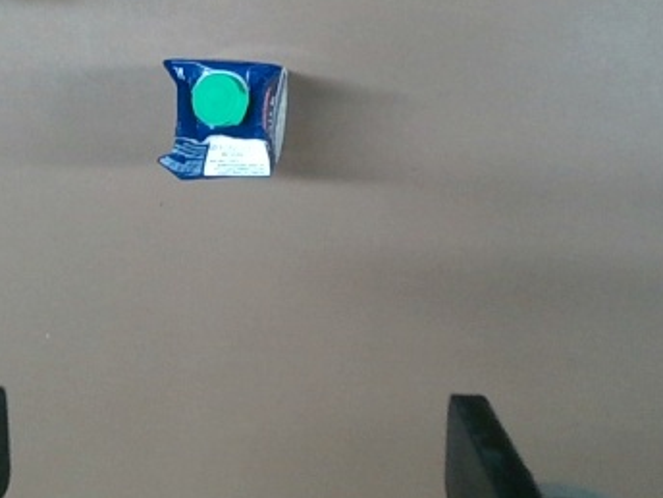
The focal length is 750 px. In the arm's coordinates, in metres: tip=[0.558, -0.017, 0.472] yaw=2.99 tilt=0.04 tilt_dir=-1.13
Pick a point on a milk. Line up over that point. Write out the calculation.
Milk: pixel (224, 122)
Going straight down, the gripper lands at: (276, 193)
Offset right in the image ~ -0.024 m
Offset up in the image ~ 0.065 m
Image right, in the arm's axes = (cos(yaw), sin(yaw)) = (cos(2.99), sin(2.99)) = (-0.989, 0.151)
Image up, in the arm's axes = (-sin(yaw), cos(yaw)) = (-0.151, -0.989)
Move = offset right * image right + offset up * image up = -0.024 * (-0.989, 0.151) + 0.065 * (-0.151, -0.989) = (0.014, -0.068) m
New position = tip + move = (0.558, -0.017) + (0.014, -0.068) = (0.572, -0.085) m
Length of the move = sqrt(0.014**2 + (-0.068)**2) = 0.069 m
Already lined up (within 0.02 m)? 0.069 >= 0.02, so no
